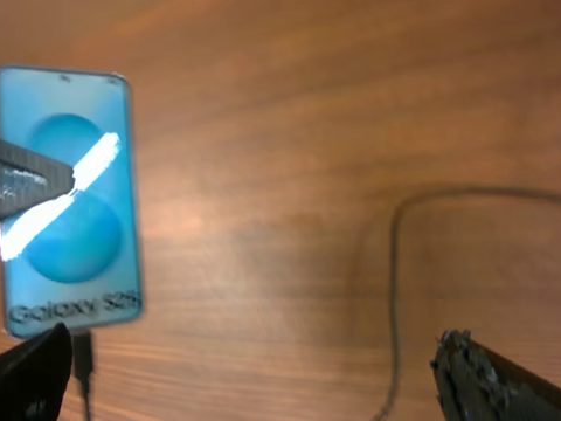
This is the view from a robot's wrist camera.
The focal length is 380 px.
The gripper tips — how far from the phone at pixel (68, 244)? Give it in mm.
about 148 millimetres
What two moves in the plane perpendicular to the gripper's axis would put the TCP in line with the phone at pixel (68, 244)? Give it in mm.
left by 100 millimetres and down by 31 millimetres
